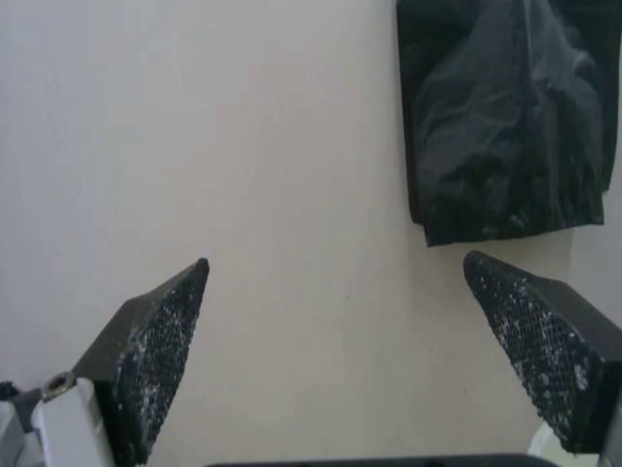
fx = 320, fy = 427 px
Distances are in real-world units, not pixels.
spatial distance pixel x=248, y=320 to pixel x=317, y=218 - 0.17 m
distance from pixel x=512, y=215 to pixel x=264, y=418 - 0.46 m
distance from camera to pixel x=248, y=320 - 0.51 m
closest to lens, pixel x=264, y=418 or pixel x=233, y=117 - pixel x=233, y=117
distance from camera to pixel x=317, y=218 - 0.46 m
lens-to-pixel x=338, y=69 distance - 0.41 m
